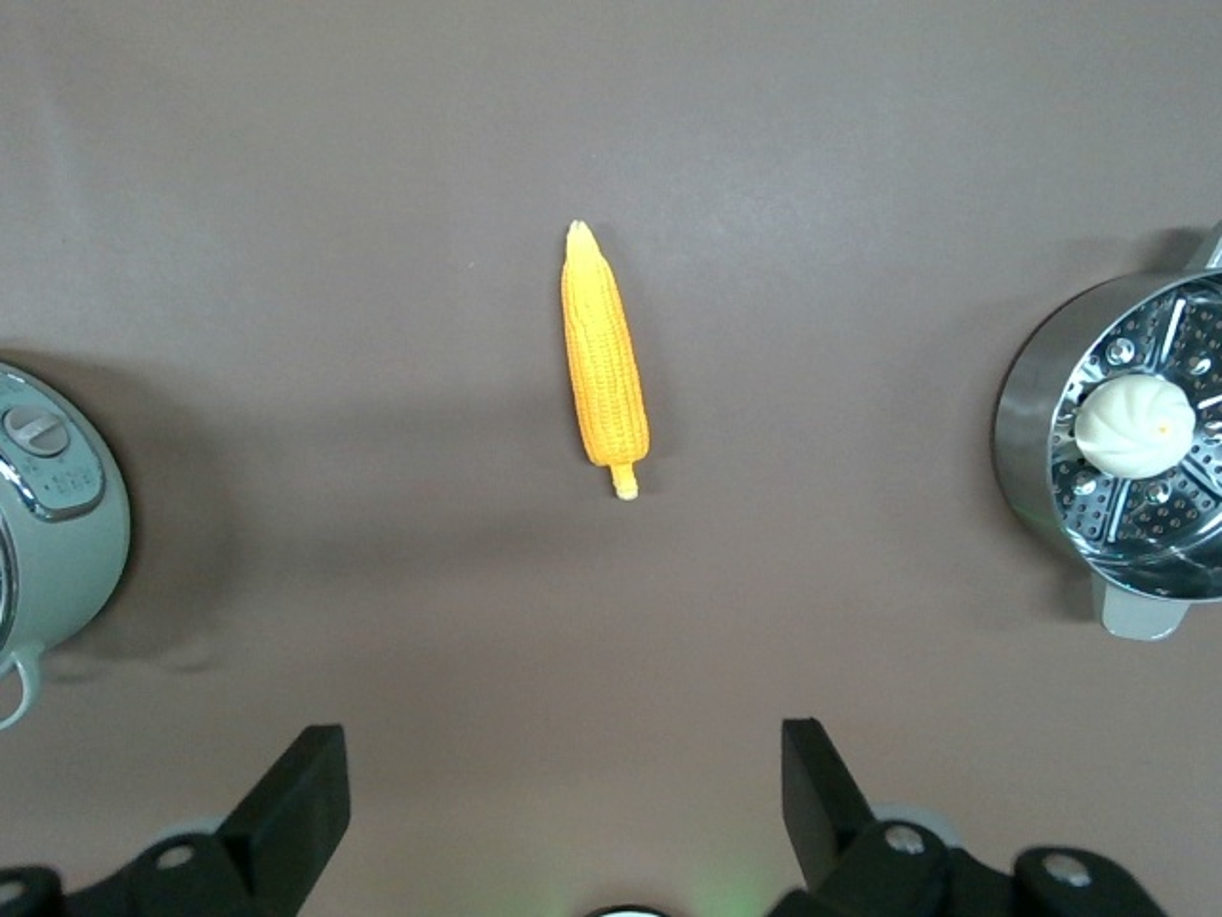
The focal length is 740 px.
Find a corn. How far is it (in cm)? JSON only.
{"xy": [613, 421], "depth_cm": 53.8}
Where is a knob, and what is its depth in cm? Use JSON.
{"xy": [35, 428], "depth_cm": 50.2}
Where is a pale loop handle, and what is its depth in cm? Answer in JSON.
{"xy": [23, 660], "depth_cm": 51.1}
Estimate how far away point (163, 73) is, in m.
0.532
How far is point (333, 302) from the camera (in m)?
0.566
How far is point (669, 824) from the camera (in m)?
0.660
